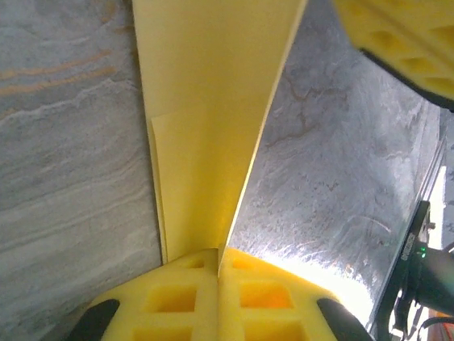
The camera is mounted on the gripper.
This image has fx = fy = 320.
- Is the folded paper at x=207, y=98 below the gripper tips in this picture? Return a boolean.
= false
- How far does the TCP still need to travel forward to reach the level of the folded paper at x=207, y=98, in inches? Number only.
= 0.5
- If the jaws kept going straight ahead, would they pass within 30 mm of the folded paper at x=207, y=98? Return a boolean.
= false
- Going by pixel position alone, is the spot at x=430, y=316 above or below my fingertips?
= below
